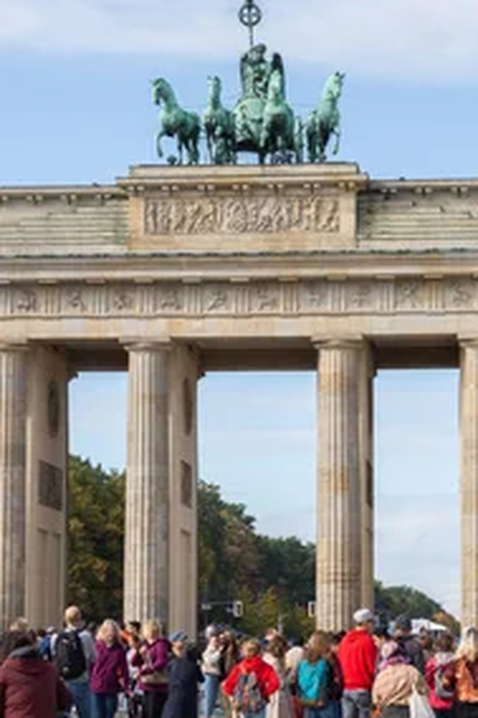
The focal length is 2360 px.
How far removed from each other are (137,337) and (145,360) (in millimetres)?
832

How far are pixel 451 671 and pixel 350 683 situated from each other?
286 cm

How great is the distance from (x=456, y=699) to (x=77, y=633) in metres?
7.04

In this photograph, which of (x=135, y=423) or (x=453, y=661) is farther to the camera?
(x=135, y=423)

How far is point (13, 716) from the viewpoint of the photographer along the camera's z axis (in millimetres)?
20145

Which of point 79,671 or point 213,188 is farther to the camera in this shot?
point 213,188

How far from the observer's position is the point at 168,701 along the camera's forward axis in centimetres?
3709

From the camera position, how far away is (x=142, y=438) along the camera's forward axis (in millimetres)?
78617

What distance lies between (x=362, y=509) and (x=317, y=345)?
5.74 meters

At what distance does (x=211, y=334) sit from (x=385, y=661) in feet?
165

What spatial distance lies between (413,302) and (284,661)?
42.6 meters

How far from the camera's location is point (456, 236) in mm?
78431

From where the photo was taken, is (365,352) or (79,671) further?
(365,352)

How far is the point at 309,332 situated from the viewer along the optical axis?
7893 centimetres

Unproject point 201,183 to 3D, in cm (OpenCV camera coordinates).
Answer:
(-128, -592, 7976)

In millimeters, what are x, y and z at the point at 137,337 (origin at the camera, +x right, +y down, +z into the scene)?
(-3389, -720, 79293)

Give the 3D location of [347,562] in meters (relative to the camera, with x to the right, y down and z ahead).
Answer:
(3.59, 6.73, 77.98)

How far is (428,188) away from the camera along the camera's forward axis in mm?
78909

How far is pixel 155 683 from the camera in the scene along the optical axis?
37.6 meters

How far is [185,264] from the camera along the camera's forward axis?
7879 cm

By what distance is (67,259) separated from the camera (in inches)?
3115
